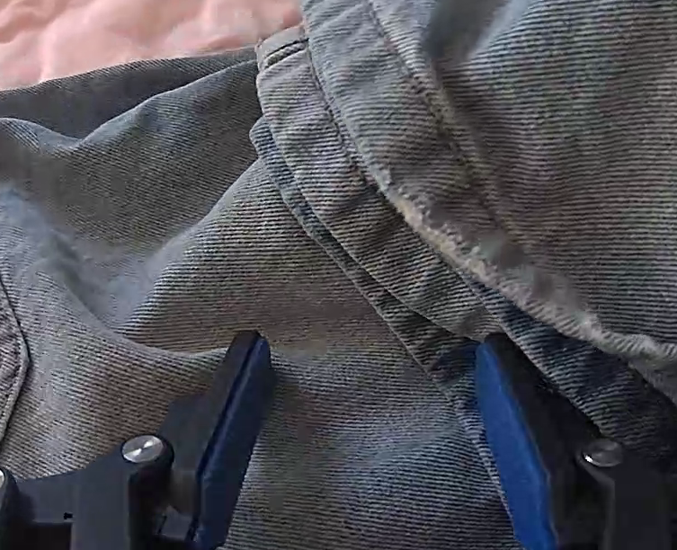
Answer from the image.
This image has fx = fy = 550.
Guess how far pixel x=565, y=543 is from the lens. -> 6.5cm
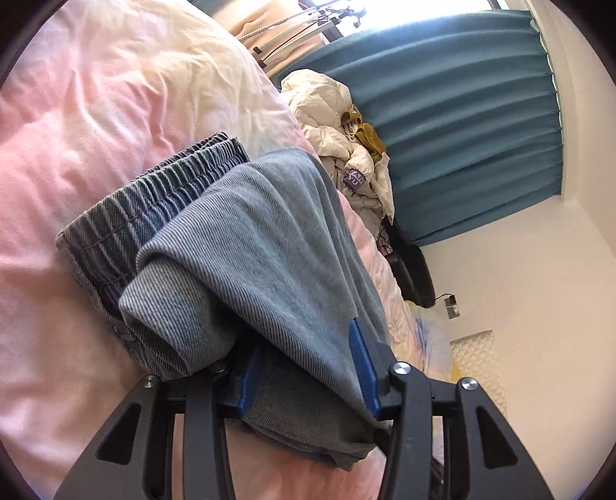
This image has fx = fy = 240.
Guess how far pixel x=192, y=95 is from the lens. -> 17.9cm
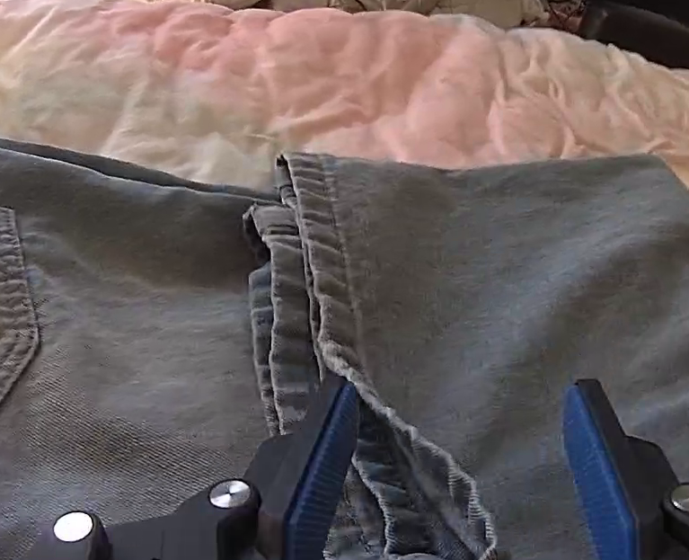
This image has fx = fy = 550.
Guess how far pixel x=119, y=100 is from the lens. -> 33.4cm
